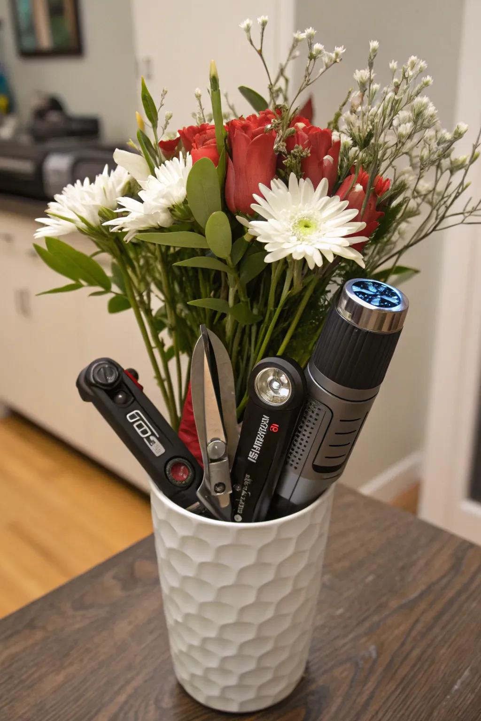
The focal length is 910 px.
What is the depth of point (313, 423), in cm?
55.9
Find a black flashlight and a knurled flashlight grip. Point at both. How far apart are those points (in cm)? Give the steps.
Black flashlight: at (265, 435), depth ≈ 56.0 cm
Knurled flashlight grip: at (341, 388), depth ≈ 54.1 cm
Gap in the image plane ≈ 5.3 cm
Depth gap = 56.0 − 54.1 = 1.9 cm
Total distance = √(gap in the image plane² + depth gap²) = √(5.3² + 1.9²) = 5.6 cm
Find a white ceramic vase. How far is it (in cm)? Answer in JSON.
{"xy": [239, 601], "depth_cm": 58.5}
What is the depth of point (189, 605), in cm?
60.1
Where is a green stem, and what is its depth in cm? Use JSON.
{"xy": [144, 334], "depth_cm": 63.5}
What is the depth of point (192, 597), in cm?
59.7
